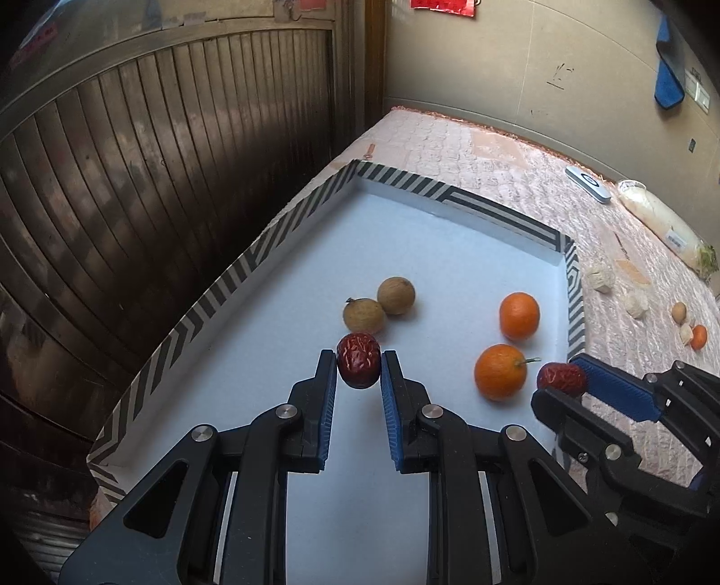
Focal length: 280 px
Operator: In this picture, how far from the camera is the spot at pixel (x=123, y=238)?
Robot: The spot at pixel (x=123, y=238) sits about 7.4 inches away.
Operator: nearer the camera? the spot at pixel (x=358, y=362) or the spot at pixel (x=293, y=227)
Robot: I'd say the spot at pixel (x=358, y=362).
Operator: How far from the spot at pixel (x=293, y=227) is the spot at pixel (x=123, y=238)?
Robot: 6.7 inches
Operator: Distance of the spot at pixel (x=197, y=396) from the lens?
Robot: About 5.6 inches from the camera.
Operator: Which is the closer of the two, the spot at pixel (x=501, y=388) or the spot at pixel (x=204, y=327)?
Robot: The spot at pixel (x=501, y=388) is closer to the camera.
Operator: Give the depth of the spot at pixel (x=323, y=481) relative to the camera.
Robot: 4.7 inches or so.
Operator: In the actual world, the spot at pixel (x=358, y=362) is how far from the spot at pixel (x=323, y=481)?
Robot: Around 2.8 inches, point to point.
